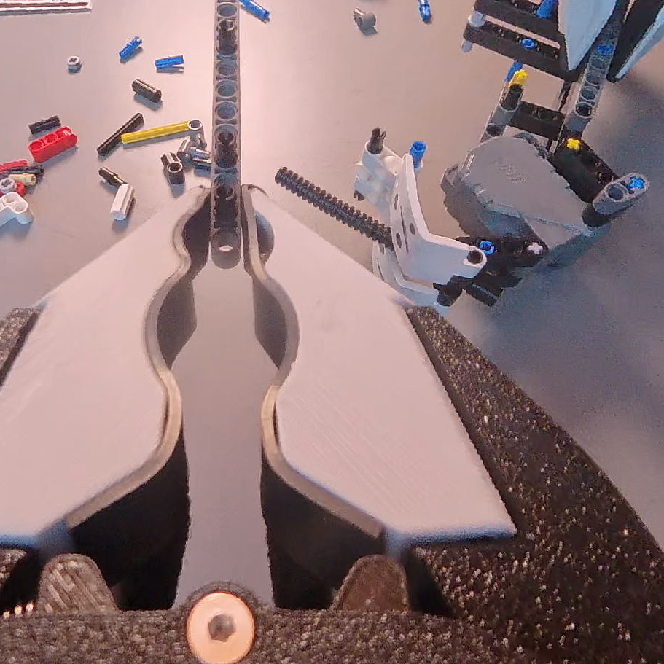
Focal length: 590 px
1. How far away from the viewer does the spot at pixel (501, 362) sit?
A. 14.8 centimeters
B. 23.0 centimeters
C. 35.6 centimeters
B. 23.0 centimeters
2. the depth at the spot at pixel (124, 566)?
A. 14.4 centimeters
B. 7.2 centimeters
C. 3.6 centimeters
B. 7.2 centimeters
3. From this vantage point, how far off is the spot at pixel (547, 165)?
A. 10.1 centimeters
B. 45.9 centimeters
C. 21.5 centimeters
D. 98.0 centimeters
C. 21.5 centimeters
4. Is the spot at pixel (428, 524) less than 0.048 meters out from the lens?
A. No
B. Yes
A. No
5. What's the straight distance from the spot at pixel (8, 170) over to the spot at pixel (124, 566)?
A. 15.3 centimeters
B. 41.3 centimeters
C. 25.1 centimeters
C. 25.1 centimeters
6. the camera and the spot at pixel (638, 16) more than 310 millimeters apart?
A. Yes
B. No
B. No
